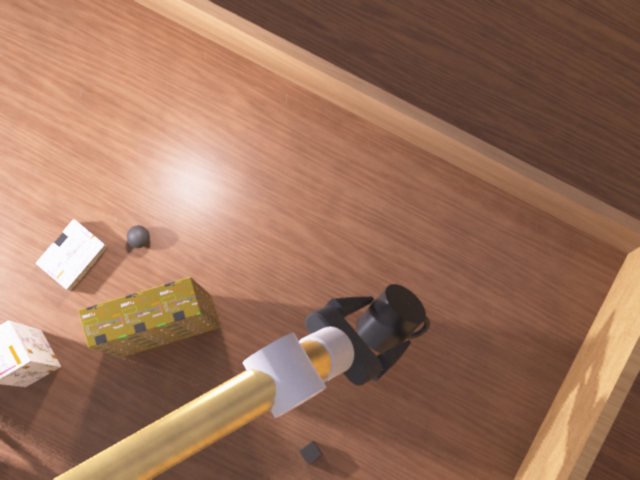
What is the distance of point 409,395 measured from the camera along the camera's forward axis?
2209 millimetres

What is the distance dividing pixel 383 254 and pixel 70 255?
0.535m

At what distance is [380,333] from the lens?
1.967 meters

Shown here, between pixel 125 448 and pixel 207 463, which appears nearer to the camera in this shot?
pixel 125 448

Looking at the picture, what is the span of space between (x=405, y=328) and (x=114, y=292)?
0.565 meters

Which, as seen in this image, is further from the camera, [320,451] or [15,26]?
[15,26]

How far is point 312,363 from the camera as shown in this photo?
5.789ft

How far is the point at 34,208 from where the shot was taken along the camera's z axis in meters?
2.271

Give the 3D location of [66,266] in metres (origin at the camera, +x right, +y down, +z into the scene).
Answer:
(-0.432, 0.045, 2.220)

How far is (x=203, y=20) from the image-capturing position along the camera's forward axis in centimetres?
219.4

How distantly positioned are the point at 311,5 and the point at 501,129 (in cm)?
53.5

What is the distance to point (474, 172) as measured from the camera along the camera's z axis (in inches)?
88.13

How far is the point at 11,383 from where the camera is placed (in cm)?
211.8

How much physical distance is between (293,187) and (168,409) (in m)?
0.437

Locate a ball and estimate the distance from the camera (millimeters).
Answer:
(138, 236), 2219 millimeters

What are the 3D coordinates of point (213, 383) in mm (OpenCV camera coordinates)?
(-181, 245, 2221)

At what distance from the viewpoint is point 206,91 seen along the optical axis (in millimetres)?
2292

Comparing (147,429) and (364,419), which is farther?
(364,419)
